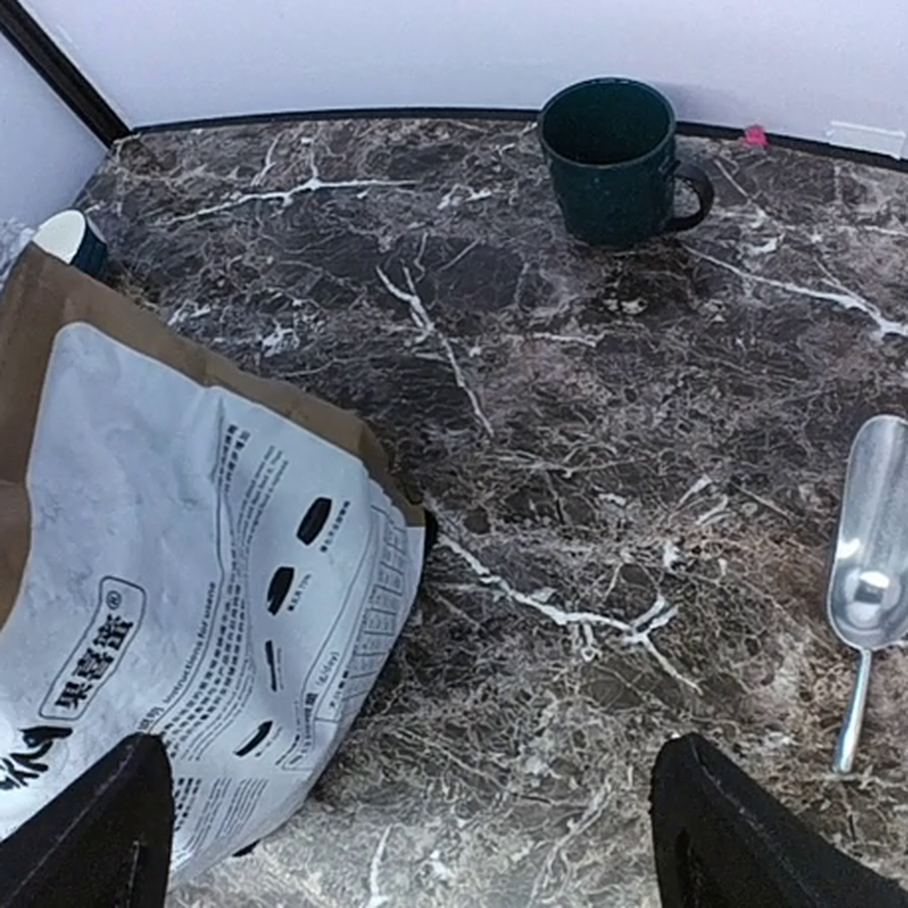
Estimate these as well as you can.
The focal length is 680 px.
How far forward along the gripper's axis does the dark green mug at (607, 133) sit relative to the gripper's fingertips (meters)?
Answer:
0.415 m.
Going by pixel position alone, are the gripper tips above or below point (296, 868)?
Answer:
In the picture, the gripper tips are above point (296, 868).
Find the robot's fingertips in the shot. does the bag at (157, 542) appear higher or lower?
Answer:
In the shot, the bag at (157, 542) appears higher than the robot's fingertips.
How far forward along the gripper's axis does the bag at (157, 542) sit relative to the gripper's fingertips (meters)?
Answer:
0.106 m.
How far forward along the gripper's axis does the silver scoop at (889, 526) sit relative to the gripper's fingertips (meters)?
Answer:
0.165 m.
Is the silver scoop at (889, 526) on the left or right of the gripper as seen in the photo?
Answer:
Right for the silver scoop at (889, 526).
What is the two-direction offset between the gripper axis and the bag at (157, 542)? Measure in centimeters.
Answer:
To line the gripper up with the bag at (157, 542) in its own frame, it should move 8.1 cm left and 3.1 cm down.
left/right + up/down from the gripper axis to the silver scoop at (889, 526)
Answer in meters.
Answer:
Move the gripper 0.232 m right and 0.071 m down.
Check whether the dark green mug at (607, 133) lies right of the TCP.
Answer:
Yes
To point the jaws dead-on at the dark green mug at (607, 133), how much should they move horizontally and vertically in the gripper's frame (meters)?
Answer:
It's 0.135 m right and 0.091 m up.
